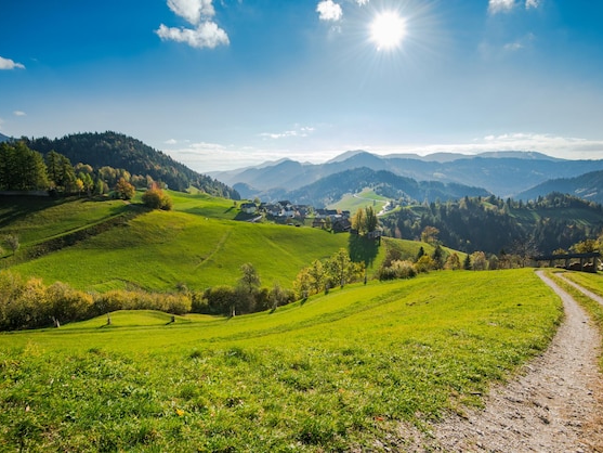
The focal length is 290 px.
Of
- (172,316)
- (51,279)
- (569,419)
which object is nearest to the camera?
(569,419)

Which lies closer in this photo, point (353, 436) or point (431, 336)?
point (353, 436)

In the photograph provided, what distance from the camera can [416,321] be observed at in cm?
2977

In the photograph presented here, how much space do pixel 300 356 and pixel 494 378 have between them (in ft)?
32.3

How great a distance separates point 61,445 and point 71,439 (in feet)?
1.01

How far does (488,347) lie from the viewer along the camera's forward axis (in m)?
18.5

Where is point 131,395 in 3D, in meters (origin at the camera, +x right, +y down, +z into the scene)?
(-6.59, 6.56, 11.16)

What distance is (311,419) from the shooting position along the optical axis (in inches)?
401

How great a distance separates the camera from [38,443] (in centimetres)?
777

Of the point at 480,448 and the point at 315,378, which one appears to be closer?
the point at 480,448

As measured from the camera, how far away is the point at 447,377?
14.2 meters

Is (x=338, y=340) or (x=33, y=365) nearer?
(x=33, y=365)

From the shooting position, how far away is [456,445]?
990 centimetres

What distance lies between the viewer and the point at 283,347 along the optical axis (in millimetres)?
19245

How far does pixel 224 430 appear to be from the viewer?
9384 mm

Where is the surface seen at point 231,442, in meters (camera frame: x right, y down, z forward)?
(-2.14, 6.58, 8.78)

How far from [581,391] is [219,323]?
158 feet

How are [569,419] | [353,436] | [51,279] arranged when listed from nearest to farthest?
[353,436], [569,419], [51,279]

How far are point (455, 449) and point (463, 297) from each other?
33.8 metres

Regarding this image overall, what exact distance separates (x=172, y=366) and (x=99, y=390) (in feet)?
12.3

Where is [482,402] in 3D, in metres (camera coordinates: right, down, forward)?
(7.72, 7.57, 12.59)

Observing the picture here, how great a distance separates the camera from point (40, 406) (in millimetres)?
9329

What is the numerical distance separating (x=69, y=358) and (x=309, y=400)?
1198cm
